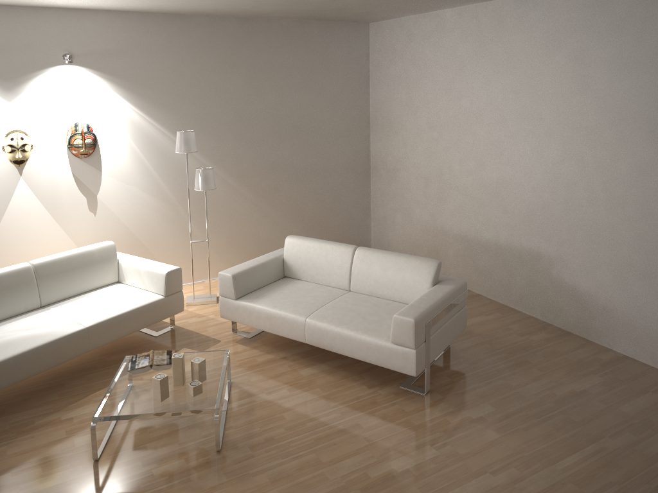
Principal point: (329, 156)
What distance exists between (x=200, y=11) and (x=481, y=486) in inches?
179

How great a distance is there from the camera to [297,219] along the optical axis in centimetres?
655

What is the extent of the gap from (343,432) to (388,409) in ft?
1.22

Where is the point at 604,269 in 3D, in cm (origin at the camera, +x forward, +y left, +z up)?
(435, -213, -88)

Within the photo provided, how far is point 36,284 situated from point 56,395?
915 millimetres

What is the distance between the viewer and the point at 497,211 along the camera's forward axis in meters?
5.25

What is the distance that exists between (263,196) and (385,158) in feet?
5.03

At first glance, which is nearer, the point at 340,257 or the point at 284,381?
the point at 284,381

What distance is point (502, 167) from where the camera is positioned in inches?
203

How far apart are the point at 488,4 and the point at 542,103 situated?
1.09 meters

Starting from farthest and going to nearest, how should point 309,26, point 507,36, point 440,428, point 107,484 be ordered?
point 309,26 → point 507,36 → point 440,428 → point 107,484

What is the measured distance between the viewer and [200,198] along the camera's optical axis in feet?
19.4

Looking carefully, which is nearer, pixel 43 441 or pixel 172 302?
pixel 43 441

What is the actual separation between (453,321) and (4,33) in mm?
4431

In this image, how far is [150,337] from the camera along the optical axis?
185 inches

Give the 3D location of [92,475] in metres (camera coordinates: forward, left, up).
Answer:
(3.02, 1.27, -1.72)

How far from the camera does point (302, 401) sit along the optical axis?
3.70 meters

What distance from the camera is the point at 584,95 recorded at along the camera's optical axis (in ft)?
14.4

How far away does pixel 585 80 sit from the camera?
4356 mm

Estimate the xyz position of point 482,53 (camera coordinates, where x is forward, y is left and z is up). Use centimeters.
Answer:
(526, -143, 96)

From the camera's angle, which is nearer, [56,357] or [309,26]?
[56,357]

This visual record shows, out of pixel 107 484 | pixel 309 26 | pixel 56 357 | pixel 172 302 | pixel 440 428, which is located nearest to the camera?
pixel 107 484

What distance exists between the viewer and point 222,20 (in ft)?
19.2
